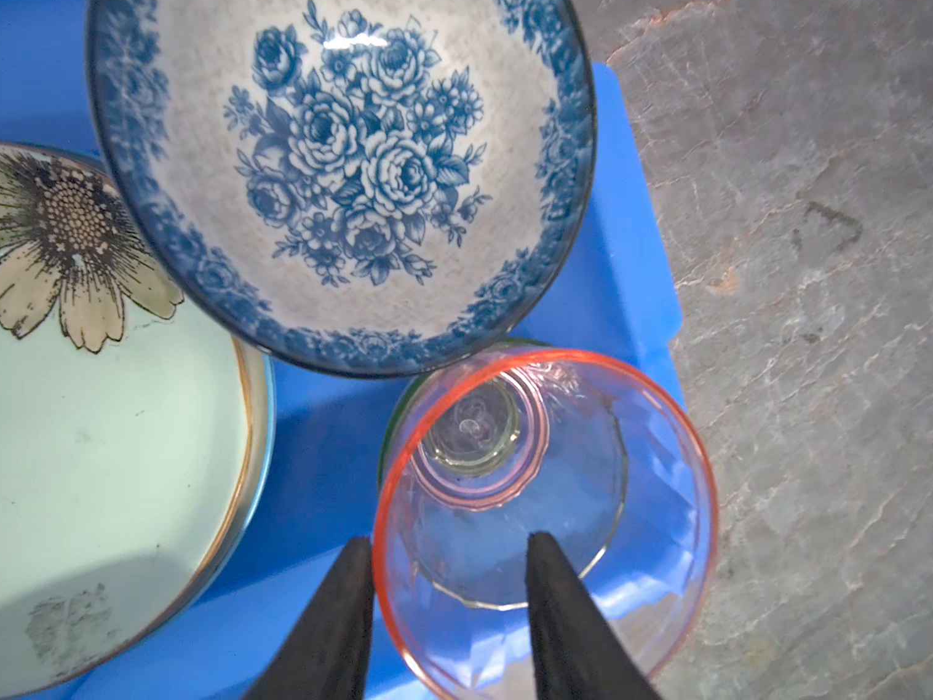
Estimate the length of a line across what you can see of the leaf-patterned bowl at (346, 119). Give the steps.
Real span ≈ 11.3 cm
Edges: (110, 169), (592, 169)
Apparent span = 592 - 110 = 482 px
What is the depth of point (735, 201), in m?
0.250
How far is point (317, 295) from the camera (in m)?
0.126
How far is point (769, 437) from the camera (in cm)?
25.3
